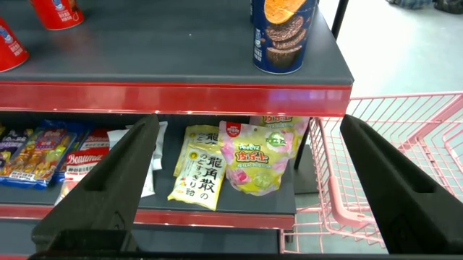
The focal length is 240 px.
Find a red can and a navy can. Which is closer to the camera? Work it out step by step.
Red can: at (60, 14), depth ≈ 39.5 cm
Navy can: at (282, 18), depth ≈ 24.5 cm
Depths: 24.5 < 39.5
Closer to the camera: navy can
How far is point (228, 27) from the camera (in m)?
0.396
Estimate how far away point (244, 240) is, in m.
0.906
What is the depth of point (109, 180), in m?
0.084
